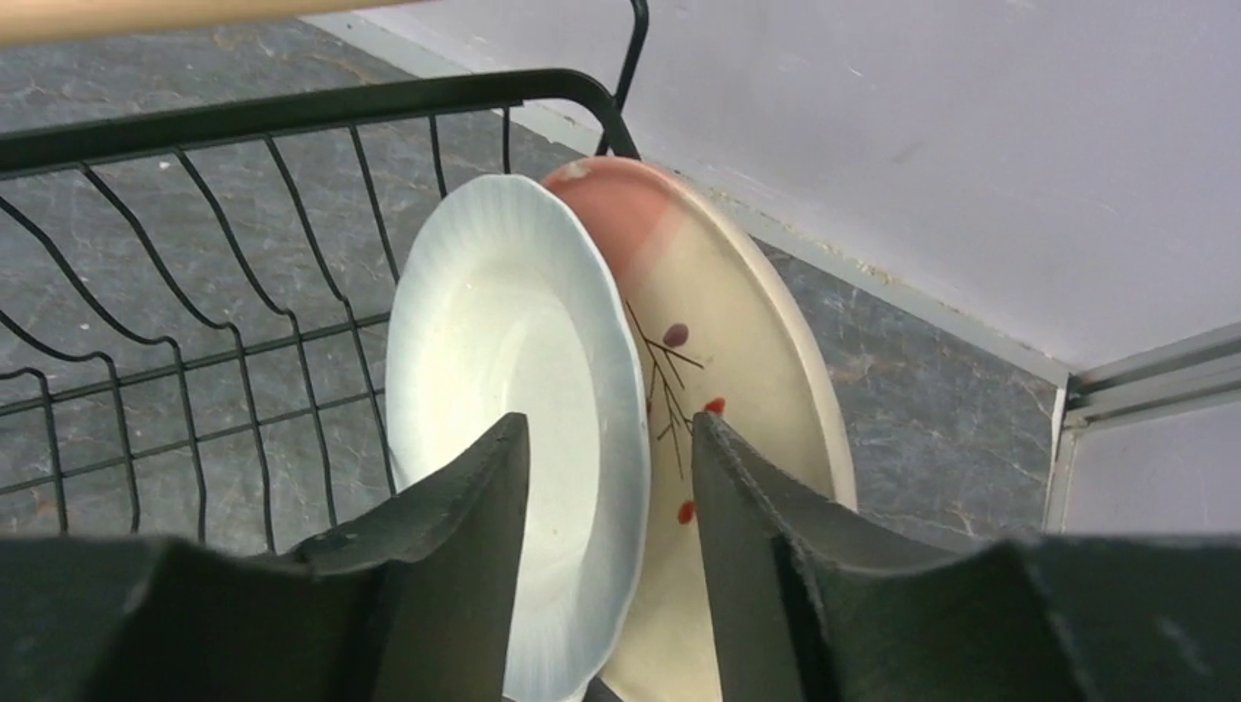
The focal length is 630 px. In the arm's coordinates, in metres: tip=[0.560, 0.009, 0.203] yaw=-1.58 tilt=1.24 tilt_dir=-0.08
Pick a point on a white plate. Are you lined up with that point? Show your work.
White plate: pixel (510, 342)
Spot straight below the gripper: (593, 444)
Error right in the picture ≈ -0.022 m
Error up in the picture ≈ 0.052 m
Picture right, in the arm's axes = (cos(yaw), sin(yaw)) = (cos(-1.58), sin(-1.58)) = (-0.009, -1.000)
Picture up, in the arm's axes = (-sin(yaw), cos(yaw)) = (1.000, -0.009)
Move = error right · picture right + error up · picture up = -0.022 · (-0.009, -1.000) + 0.052 · (1.000, -0.009) = (0.052, 0.022) m
Target = tip + move = (0.560, 0.009) + (0.052, 0.022) = (0.612, 0.031) m
Length of the move = √(0.052² + 0.022²) = 0.056 m
Lined up (within 0.02 m)? 0.056 ≥ 0.02, so no
